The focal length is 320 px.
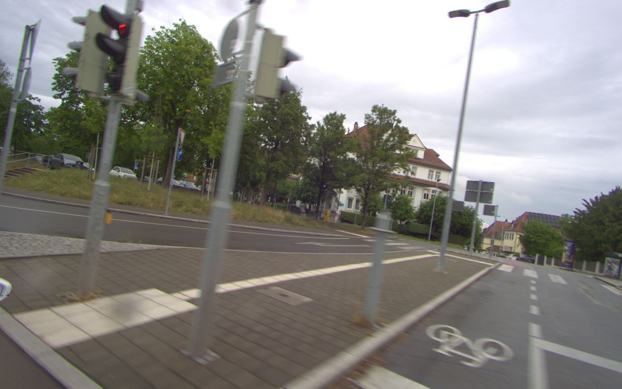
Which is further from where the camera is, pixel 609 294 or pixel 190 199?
pixel 190 199

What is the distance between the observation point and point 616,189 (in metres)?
38.8

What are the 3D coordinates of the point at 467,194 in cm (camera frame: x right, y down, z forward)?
(1002, -1, 2046)

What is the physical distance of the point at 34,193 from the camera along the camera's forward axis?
1500cm

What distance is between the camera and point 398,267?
9169 millimetres

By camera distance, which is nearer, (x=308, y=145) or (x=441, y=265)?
(x=441, y=265)

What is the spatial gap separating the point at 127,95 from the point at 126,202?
13964mm

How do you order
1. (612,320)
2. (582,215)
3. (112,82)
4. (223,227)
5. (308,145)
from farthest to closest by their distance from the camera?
(582,215) → (308,145) → (612,320) → (112,82) → (223,227)

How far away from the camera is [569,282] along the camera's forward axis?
13509 mm

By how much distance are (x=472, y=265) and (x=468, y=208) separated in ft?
130

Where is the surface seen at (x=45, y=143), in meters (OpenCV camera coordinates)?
(-43.48, -8.09, 53.17)

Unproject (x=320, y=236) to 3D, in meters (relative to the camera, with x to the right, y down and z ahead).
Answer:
(0.49, 2.00, 15.88)

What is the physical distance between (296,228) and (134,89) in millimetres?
13273

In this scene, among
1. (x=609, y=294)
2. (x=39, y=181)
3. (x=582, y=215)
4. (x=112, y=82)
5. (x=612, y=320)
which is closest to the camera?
(x=112, y=82)

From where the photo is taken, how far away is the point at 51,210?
11.1m

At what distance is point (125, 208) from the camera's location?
556 inches

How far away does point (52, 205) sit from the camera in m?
12.3

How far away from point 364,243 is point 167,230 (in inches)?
369

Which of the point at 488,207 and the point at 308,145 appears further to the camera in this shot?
the point at 308,145

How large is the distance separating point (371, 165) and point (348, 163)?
7.39 ft

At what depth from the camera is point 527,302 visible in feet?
24.8

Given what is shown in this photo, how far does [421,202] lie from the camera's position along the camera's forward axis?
50.9 metres

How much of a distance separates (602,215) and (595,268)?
754 cm
